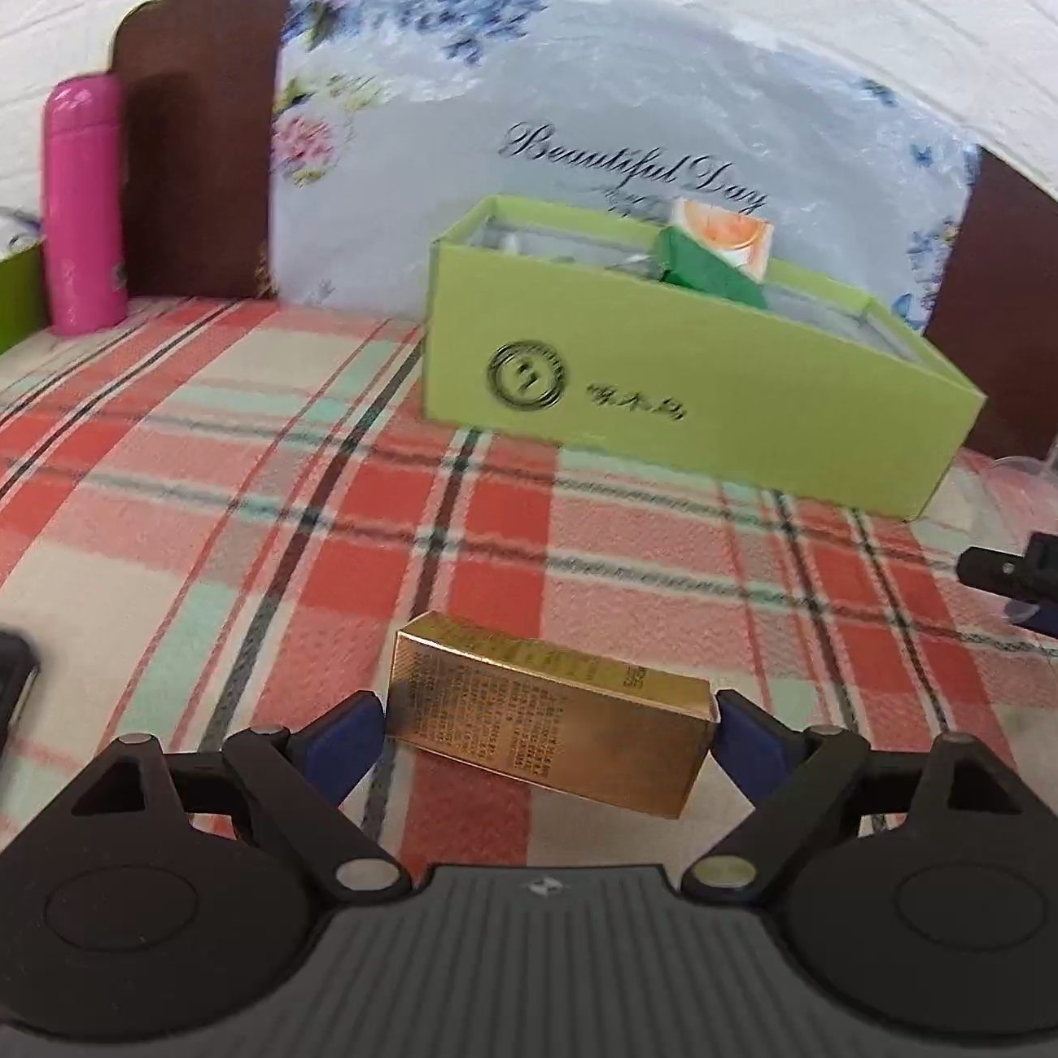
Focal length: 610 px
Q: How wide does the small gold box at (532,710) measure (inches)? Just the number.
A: 1.3
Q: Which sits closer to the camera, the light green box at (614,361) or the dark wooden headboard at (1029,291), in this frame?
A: light green box
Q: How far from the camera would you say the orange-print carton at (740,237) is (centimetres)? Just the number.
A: 32.8
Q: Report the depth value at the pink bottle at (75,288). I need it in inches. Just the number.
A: 11.8
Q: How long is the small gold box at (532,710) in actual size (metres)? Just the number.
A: 0.074
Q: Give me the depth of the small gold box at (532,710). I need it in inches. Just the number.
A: 5.2
